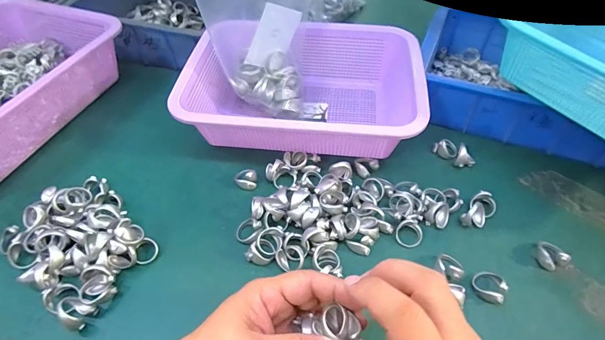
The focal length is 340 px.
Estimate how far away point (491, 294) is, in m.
0.288
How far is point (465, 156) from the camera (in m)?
0.371
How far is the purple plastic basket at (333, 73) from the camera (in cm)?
41.4
